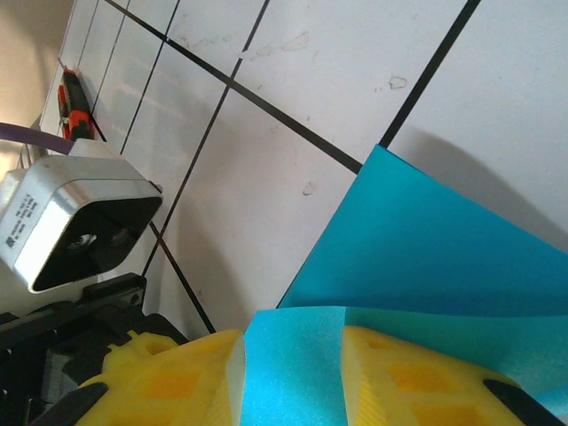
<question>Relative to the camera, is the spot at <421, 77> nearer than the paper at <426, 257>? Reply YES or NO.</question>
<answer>NO.</answer>
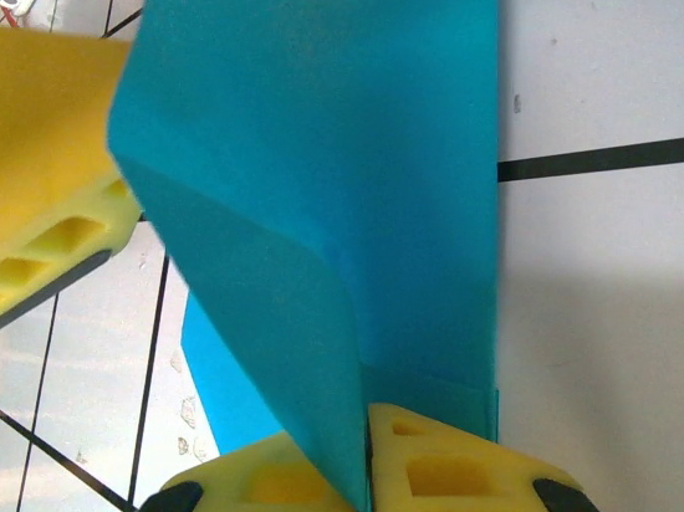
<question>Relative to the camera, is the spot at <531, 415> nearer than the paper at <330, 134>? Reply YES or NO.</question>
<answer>YES.</answer>
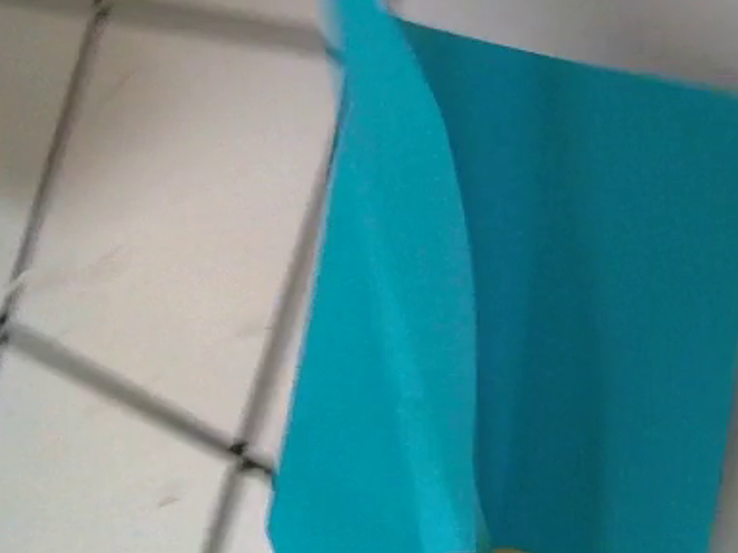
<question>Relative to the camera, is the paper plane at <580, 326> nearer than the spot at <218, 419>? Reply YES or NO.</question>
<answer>YES.</answer>
